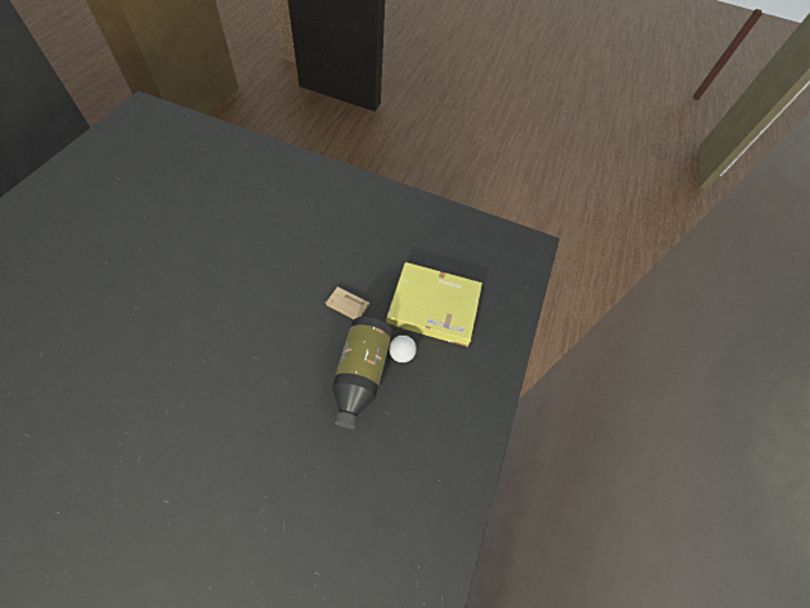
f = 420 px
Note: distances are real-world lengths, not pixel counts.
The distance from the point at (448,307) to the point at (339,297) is 0.188 m.
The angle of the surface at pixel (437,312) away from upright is 90°.
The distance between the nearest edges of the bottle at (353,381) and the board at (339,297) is 0.022 m.
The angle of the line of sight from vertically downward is 31°.
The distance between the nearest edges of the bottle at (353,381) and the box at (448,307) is 0.028 m.
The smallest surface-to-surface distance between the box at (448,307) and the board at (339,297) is 0.038 m.
